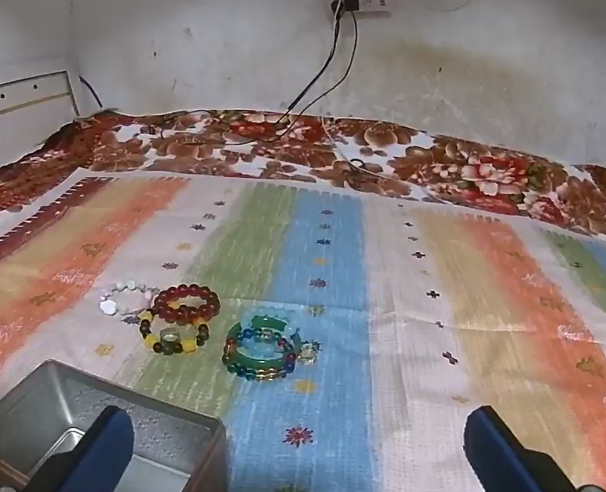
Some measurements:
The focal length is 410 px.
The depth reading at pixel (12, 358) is 12 inches.
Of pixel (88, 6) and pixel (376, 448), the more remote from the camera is pixel (88, 6).
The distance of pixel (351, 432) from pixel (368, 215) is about 19 inches.
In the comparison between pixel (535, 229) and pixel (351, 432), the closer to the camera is pixel (351, 432).
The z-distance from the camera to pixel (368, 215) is 28 inches.
